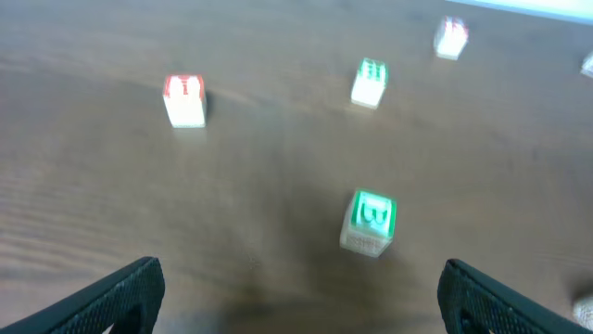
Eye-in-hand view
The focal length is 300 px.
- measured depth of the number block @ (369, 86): 30.5 centimetres.
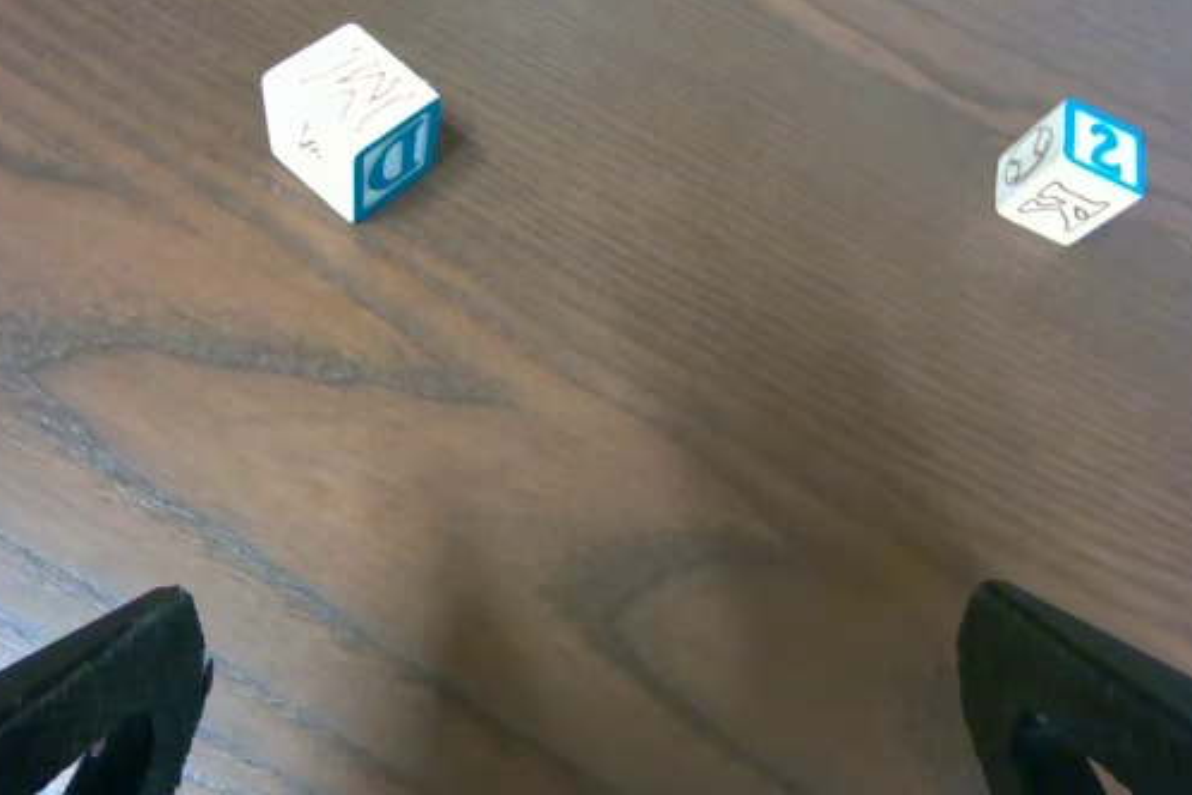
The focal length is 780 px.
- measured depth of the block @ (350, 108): 17.6 centimetres.
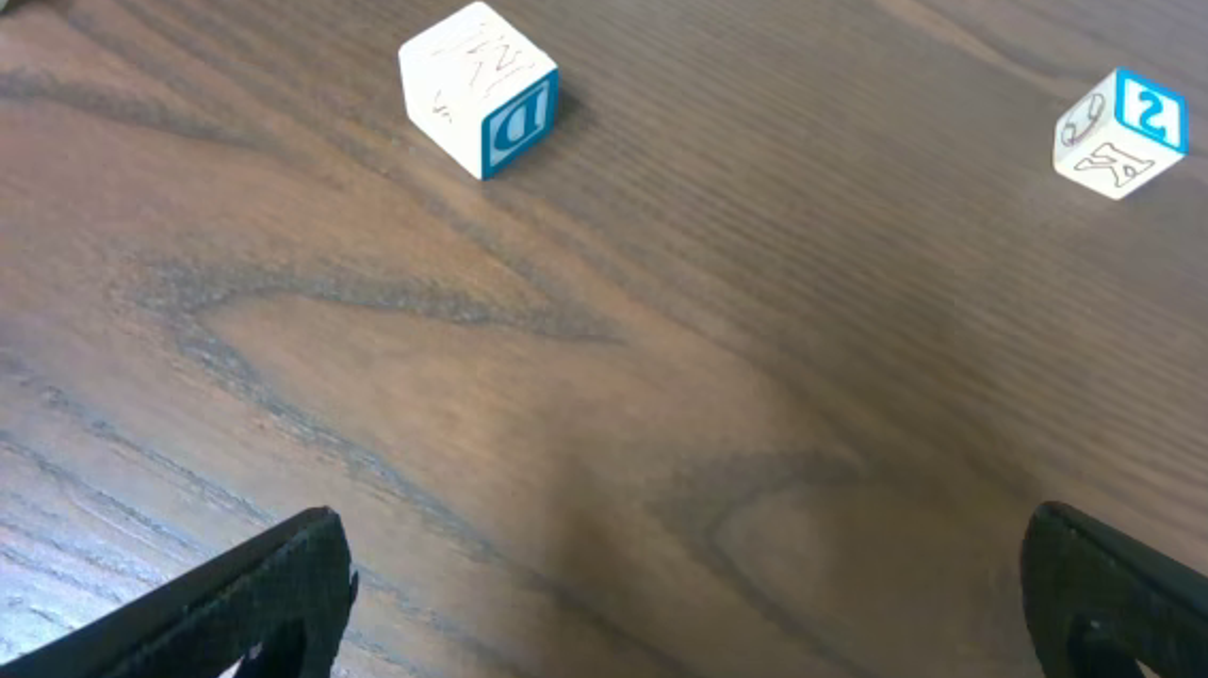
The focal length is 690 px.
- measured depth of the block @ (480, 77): 17.6 centimetres.
